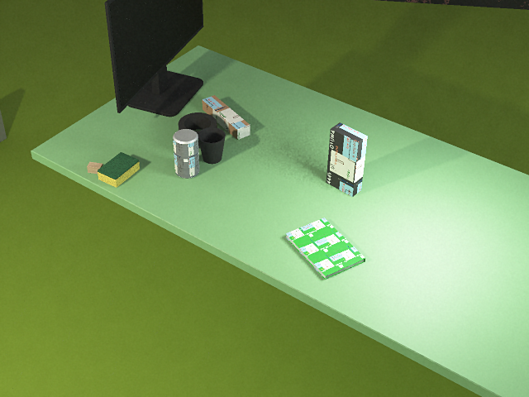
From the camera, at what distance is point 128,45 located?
224.8 centimetres

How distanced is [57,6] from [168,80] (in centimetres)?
215.6

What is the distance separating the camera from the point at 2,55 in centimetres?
408.2

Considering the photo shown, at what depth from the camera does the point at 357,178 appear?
2.163 metres

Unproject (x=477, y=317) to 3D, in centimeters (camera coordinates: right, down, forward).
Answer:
(47.9, 26.7, 187.6)

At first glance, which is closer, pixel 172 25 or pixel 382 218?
pixel 382 218

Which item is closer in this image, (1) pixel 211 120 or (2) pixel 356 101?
(1) pixel 211 120

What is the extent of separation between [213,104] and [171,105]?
0.443ft

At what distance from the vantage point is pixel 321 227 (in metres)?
2.079

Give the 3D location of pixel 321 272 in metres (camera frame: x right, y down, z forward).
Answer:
(0.135, 0.174, 1.960)

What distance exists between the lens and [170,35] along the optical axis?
2.476m

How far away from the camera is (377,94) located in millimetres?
3861

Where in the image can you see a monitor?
(150, 52)

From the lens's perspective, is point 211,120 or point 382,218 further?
point 211,120

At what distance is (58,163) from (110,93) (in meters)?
1.608

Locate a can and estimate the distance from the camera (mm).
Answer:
(186, 153), 2182 mm

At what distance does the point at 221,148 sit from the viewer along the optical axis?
226.4 cm

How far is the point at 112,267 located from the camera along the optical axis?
9.743 feet

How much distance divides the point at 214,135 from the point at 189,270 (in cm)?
80.1
